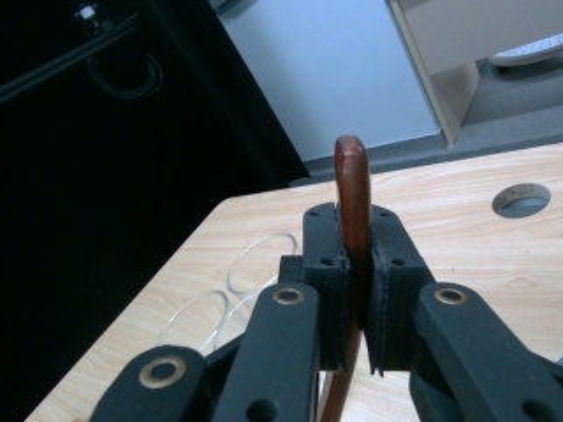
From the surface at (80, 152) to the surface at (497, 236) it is 140 cm.
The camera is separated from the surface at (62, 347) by 128 cm.
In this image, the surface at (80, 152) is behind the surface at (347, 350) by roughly 130 cm.
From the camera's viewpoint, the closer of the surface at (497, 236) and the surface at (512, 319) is the surface at (512, 319).
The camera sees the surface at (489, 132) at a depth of 145 cm.
